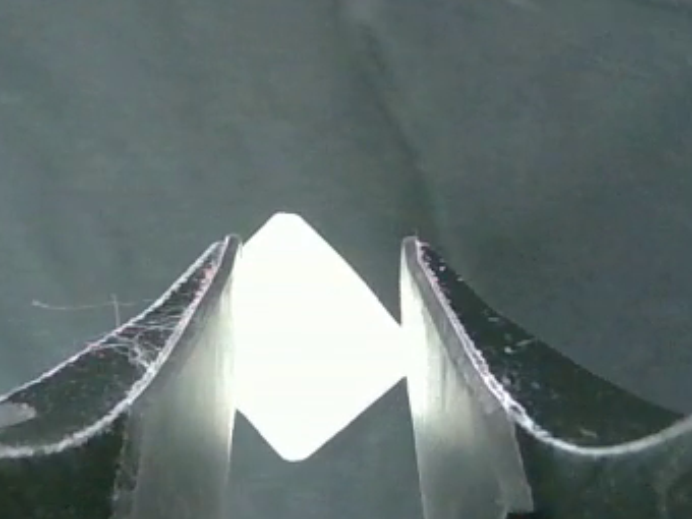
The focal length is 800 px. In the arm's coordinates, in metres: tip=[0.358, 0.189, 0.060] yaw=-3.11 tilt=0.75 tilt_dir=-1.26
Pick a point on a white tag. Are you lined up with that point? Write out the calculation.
White tag: pixel (304, 336)
Going straight down, the gripper lands at: (372, 211)
Error right in the picture ≈ -0.018 m
Error up in the picture ≈ -0.034 m
Picture right, in the arm's axes = (cos(yaw), sin(yaw)) = (cos(-3.11), sin(-3.11)) = (-1.000, -0.032)
Picture up, in the arm's axes = (-sin(yaw), cos(yaw)) = (0.032, -1.000)
Move = error right * picture right + error up * picture up = -0.018 * (-1.000, -0.032) + (-0.034) * (0.032, -1.000) = (0.017, 0.035) m
Target = tip + move = (0.358, 0.189) + (0.017, 0.035) = (0.375, 0.224) m
Length of the move = sqrt(0.017^2 + 0.035^2) = 0.039 m
Lined up (within 0.02 m)? 0.039 >= 0.02, so no
